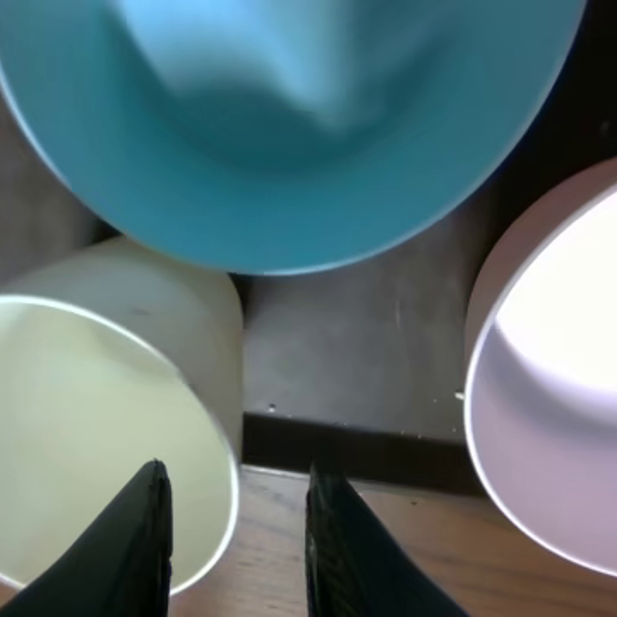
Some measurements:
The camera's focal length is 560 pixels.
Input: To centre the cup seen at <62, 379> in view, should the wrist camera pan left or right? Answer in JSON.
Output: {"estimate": "left"}
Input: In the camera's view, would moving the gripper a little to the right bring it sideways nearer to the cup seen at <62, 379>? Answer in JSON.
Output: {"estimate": "no"}
